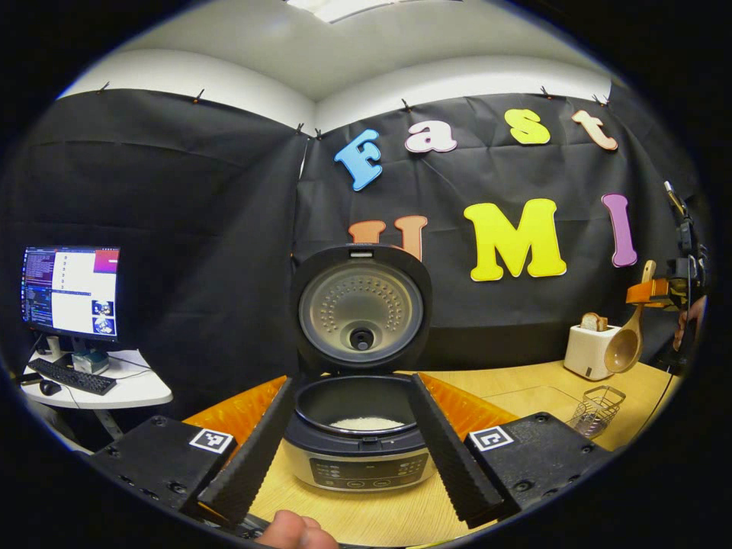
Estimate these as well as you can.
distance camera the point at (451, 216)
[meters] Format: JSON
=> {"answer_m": 0.800}
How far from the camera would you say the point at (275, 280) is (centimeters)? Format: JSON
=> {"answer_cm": 98.9}
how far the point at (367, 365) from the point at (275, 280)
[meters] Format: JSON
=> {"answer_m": 0.731}
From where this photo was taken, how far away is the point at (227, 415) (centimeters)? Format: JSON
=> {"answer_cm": 8.4}
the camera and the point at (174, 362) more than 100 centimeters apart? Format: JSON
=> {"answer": false}
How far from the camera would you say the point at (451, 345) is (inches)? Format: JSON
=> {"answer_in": 29.5}
